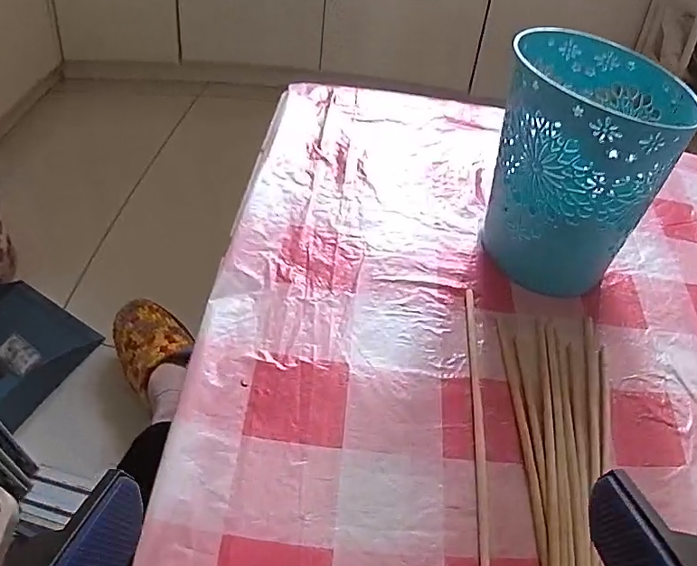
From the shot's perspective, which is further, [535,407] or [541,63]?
[541,63]

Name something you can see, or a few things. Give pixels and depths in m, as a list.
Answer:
- table (331, 456): 0.288 m

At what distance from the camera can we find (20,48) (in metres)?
1.146

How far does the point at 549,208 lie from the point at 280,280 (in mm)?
182

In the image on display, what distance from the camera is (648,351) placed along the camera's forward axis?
0.361 metres

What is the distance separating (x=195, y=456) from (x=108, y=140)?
115.5 cm

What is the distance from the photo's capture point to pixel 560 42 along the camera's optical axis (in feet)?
1.157

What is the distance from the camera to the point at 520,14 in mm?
1140

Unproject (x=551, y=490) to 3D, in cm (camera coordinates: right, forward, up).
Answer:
(11.2, 27.6, -11.3)

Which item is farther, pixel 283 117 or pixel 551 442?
pixel 283 117

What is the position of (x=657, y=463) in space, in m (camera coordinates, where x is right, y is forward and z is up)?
(0.194, 0.297, -0.111)

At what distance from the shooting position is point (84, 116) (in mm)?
1292

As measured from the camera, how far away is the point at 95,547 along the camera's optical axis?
0.284ft

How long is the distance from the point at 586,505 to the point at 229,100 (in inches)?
51.68

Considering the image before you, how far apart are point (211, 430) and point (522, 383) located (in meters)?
0.191

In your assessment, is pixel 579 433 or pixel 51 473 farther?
pixel 51 473

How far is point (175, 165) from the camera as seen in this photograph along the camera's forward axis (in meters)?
1.171

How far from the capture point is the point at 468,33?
1201mm
